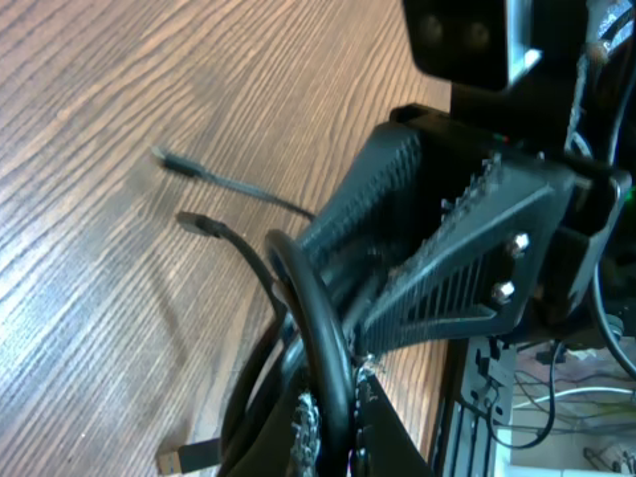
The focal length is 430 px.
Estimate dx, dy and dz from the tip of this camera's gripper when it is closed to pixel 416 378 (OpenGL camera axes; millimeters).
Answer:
(83, -91, -283)

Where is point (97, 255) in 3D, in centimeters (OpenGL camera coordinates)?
(-13.4, -1.0, -27.0)

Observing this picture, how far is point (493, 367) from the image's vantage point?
38.8cm

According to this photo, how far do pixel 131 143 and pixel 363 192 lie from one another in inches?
8.46

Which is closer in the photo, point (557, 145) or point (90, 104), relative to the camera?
point (557, 145)

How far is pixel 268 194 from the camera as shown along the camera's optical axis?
352mm

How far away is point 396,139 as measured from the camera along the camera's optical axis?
0.161m

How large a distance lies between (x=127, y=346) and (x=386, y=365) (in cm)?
20.4

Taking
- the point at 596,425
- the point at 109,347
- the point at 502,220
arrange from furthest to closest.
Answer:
1. the point at 596,425
2. the point at 109,347
3. the point at 502,220

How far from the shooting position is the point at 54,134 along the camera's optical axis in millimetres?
278

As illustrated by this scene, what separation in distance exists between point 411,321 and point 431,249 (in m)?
0.023

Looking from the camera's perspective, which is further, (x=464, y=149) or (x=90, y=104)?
(x=90, y=104)

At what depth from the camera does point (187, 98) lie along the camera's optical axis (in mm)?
338

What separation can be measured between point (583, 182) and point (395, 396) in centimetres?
26.8

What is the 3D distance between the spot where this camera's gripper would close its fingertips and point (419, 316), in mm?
46

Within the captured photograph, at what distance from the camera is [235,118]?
35.7 cm

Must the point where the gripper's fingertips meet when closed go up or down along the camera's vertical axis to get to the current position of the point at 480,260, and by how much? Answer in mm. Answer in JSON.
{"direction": "up", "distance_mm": 27}

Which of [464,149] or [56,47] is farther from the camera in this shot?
[56,47]

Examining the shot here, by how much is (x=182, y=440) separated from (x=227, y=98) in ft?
0.837

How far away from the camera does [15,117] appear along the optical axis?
26.9 centimetres

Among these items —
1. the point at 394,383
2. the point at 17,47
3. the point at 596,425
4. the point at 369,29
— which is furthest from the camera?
the point at 596,425

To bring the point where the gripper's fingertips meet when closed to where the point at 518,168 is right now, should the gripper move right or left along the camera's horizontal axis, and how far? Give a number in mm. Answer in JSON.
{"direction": "right", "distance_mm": 60}

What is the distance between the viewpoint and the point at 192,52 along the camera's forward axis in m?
0.354

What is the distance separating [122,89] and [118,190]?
3.06 inches

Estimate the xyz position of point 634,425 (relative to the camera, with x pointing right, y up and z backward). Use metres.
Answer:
(1.173, -0.697, -1.510)

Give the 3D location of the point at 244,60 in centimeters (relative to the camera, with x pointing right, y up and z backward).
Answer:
(-6.4, 15.6, -38.1)

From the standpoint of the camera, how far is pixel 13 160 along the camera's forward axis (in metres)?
0.261
